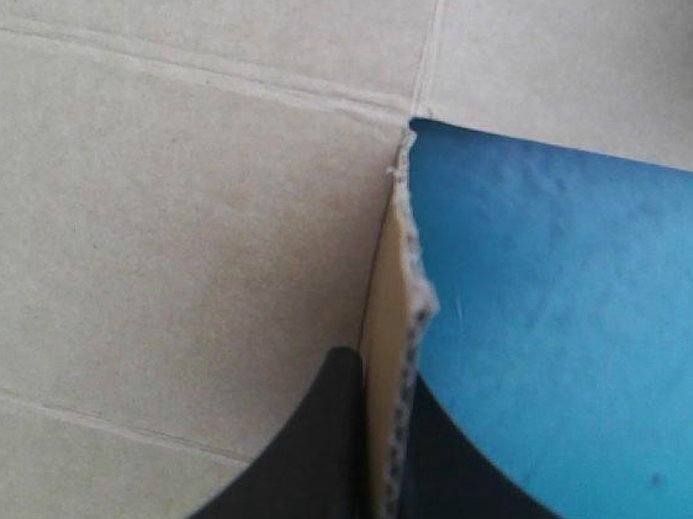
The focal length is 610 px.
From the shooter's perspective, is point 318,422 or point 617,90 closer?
point 318,422

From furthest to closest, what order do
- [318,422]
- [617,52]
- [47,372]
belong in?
[47,372] > [617,52] > [318,422]

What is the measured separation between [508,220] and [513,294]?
0.84 inches

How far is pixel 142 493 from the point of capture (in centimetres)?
19.3

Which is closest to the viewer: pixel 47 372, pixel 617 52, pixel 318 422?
pixel 318 422

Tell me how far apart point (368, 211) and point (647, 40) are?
8.4cm

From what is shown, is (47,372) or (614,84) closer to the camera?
(614,84)

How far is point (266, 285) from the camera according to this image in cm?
17.4

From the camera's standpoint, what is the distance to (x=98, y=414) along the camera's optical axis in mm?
188

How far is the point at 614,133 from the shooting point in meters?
0.159

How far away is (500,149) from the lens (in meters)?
0.163

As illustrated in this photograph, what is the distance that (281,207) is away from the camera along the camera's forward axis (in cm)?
16.9

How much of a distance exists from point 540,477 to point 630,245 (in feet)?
0.244

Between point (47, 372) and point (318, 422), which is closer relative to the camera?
point (318, 422)

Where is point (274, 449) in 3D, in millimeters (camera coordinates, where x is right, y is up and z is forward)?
(-10, -26, 84)

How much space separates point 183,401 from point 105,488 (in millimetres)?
39

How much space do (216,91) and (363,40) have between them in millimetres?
42

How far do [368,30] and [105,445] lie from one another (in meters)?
0.144

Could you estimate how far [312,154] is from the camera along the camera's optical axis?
165mm

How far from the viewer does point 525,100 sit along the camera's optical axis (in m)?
0.159

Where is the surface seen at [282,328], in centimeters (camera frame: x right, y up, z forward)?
(-1.8, -2.0, 17.7)

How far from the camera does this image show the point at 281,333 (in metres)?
0.177

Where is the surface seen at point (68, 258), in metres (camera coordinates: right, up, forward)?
(-0.079, 0.000, 0.177)
